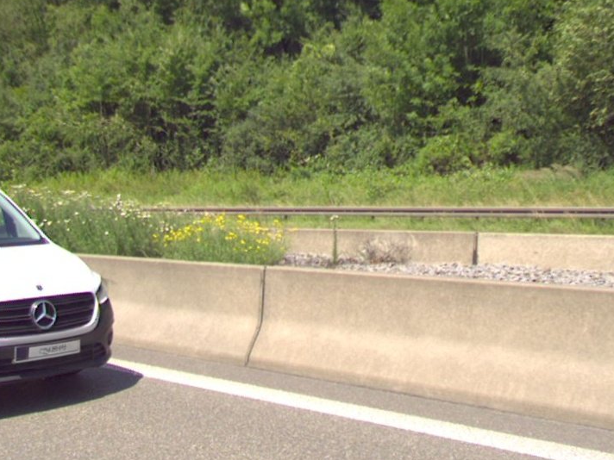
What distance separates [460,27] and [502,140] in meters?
5.77

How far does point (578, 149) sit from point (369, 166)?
10155mm

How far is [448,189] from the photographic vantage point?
32.3m

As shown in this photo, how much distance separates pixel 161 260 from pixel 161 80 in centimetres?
3857

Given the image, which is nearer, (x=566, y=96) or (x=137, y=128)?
(x=566, y=96)

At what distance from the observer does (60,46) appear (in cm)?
6399

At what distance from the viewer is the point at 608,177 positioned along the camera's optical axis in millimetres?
30483

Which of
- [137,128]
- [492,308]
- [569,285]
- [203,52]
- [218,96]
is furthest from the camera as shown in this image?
[137,128]

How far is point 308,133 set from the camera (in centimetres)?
4073

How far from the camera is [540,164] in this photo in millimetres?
33219

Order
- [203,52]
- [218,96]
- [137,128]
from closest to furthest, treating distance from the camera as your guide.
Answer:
[218,96]
[203,52]
[137,128]

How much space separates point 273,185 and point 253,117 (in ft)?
12.2

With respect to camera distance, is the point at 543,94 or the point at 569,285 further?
the point at 543,94

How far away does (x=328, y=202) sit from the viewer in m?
35.0

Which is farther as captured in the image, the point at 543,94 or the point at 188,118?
the point at 188,118

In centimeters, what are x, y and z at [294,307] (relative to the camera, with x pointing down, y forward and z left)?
(62, 718, 11)

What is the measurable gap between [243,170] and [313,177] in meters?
5.26

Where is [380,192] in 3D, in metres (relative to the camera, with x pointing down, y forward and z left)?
(-1.47, 34.30, -2.91)

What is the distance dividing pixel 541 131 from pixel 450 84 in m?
6.63

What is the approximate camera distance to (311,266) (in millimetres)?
8608

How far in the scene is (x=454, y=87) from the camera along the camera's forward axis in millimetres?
37134

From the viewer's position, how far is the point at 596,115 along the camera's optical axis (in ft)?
103

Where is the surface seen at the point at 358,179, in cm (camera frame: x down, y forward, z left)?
(-213, 3729, -222)
